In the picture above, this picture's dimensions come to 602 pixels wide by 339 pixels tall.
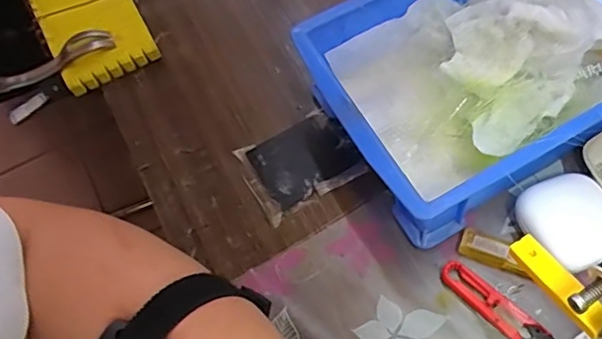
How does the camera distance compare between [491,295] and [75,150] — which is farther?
[75,150]

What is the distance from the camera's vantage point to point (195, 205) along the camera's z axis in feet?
1.490

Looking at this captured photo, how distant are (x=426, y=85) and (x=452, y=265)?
0.138 m

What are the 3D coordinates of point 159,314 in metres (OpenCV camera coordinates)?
(-0.065, 0.069, 0.277)

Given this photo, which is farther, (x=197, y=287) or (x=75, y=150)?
(x=75, y=150)

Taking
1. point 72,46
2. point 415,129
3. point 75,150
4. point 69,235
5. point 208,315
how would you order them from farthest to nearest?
1. point 75,150
2. point 72,46
3. point 415,129
4. point 69,235
5. point 208,315

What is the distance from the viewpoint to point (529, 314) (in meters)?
0.368

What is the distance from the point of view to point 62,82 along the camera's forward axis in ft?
1.717

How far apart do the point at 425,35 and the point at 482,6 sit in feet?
0.161

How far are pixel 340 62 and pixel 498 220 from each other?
0.172 m

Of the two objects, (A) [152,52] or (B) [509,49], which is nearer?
(B) [509,49]

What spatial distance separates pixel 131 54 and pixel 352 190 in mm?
234

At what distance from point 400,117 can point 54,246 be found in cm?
24.9

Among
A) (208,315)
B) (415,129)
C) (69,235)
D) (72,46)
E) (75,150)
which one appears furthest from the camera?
(75,150)

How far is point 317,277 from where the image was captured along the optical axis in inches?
15.98

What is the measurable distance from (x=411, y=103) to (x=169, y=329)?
0.819ft

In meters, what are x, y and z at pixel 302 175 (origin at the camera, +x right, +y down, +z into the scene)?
(0.003, 0.005, 0.441)

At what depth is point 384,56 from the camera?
44.8 centimetres

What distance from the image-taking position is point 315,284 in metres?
0.404

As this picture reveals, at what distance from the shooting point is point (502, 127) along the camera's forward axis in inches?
15.37

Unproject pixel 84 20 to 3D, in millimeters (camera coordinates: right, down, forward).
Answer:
(-193, -135, 556)

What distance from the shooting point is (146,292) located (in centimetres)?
28.3

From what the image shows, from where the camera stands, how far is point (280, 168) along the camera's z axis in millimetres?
446
